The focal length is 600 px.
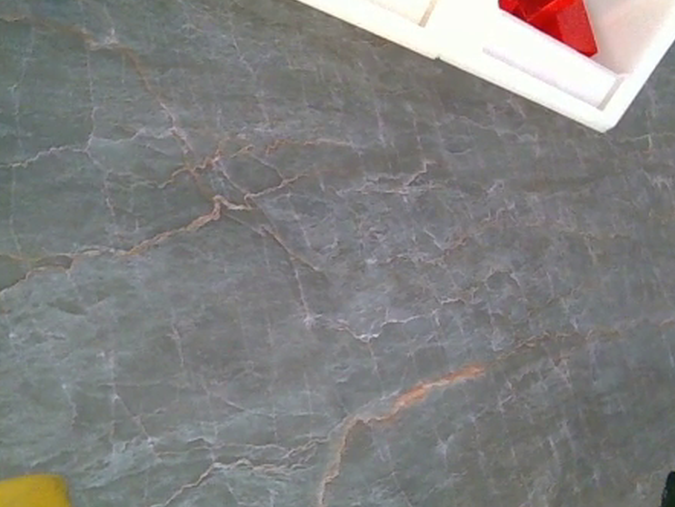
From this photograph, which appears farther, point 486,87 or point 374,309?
point 486,87

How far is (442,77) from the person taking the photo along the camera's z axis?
11.89 inches

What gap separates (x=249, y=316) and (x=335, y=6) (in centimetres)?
12.2

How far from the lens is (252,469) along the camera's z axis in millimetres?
198

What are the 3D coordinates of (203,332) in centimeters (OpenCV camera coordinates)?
(-4.5, 2.7, 20.2)

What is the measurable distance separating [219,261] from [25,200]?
0.063 m

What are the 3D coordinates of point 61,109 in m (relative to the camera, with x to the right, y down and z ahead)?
(-0.089, -0.046, 0.197)

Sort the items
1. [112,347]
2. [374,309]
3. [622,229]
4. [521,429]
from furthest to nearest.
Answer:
[622,229] > [521,429] > [374,309] > [112,347]

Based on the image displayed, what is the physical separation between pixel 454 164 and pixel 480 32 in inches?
2.37

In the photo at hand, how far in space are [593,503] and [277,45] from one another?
257 millimetres

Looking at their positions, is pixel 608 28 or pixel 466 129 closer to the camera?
pixel 466 129

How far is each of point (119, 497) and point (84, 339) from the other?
0.048 metres

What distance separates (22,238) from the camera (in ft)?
0.592

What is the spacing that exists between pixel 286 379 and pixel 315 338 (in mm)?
20

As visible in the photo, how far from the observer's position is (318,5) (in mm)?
232

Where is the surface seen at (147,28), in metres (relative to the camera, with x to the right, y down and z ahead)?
(-0.068, -0.081, 0.221)

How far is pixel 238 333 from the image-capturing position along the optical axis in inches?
8.22

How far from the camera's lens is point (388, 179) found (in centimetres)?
26.5

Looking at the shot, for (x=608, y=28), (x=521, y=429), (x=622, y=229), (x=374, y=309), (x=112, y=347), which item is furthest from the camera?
(x=622, y=229)

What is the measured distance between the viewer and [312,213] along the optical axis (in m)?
0.238

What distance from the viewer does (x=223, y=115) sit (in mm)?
229

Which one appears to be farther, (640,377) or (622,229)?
(622,229)

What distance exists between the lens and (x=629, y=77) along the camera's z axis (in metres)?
0.305
